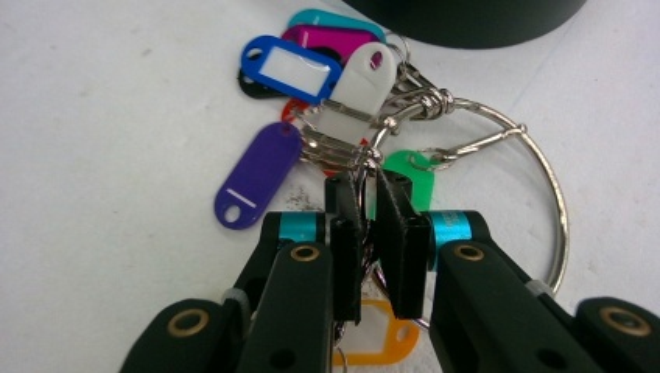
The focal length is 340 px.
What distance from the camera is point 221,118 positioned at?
0.149 meters

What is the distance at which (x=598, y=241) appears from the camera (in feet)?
0.436

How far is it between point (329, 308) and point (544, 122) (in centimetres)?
14.2

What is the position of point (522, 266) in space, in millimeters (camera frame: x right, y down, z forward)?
(74, 31, 130)

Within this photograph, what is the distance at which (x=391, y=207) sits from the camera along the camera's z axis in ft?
0.289

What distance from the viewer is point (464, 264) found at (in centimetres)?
6.7

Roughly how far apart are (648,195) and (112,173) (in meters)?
0.222

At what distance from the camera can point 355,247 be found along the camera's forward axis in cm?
8.1

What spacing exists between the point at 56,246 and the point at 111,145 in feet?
0.148

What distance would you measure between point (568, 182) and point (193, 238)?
155mm

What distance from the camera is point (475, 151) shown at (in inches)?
5.66

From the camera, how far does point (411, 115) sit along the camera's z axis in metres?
0.145

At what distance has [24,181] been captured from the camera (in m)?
0.139

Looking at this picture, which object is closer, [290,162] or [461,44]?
[290,162]

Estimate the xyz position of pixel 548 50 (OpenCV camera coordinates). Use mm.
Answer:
(105, -65, 161)

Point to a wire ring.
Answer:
(537, 195)

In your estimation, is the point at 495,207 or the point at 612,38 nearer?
the point at 495,207
